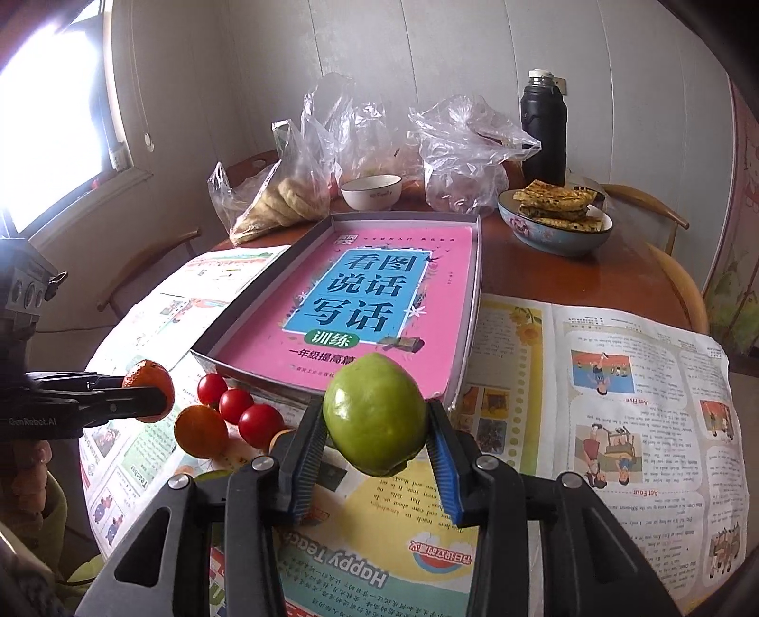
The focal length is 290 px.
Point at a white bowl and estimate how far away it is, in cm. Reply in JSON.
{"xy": [375, 193], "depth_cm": 45.7}
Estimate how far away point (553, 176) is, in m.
0.458
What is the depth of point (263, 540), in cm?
4.9
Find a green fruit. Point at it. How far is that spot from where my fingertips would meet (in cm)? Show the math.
Where the fingertips would meet: pixel (378, 412), depth ≈ 12.9 cm
Green fruit: pixel (375, 410), depth ≈ 9.5 cm
Forward = object depth − fingertip depth = 9.5 − 12.9 = -3.4 cm
Right of the fingertips ≈ -0.1 cm
Down from the fingertips ≈ -1.0 cm
Straight-line distance = √(forward² + right² + down²) = √((-3.4)² + (-0.1)² + (-1.0)²) = 3.5 cm
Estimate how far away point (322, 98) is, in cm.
43.3
